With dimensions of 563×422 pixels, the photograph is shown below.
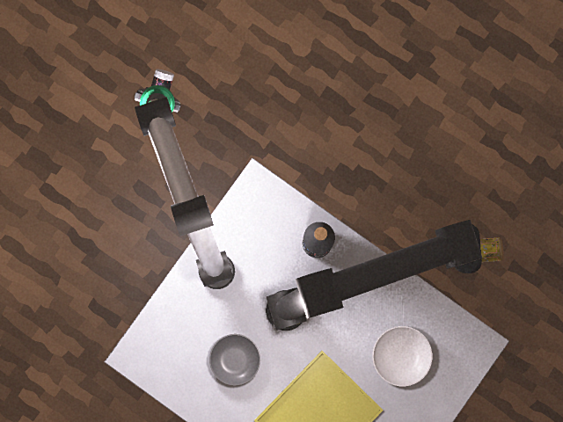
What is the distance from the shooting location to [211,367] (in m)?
3.361

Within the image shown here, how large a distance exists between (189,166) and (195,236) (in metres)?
1.371

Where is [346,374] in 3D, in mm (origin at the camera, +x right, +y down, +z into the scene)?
(162, 412, 3373)

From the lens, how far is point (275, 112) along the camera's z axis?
4.309m

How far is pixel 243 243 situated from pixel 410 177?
1.028 meters

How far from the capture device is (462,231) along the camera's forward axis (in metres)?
2.772

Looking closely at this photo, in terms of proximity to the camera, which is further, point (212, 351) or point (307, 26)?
point (307, 26)

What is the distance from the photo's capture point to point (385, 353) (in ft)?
11.111

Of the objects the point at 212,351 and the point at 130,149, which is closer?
the point at 212,351

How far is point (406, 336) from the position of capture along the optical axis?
11.105 feet

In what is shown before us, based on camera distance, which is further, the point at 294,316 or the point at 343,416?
the point at 343,416

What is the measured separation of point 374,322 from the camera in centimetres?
339.8

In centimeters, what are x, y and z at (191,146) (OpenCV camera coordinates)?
(-28.8, -20.7, 429.7)

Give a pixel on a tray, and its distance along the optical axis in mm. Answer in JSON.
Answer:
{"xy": [321, 397], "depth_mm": 3376}

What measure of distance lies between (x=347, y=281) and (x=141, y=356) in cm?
85.4

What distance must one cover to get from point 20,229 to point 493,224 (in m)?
1.504

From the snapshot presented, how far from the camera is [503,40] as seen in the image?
14.219ft

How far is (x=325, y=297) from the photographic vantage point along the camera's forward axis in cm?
270.2

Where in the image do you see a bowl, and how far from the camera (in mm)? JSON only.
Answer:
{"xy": [235, 359], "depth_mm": 3384}
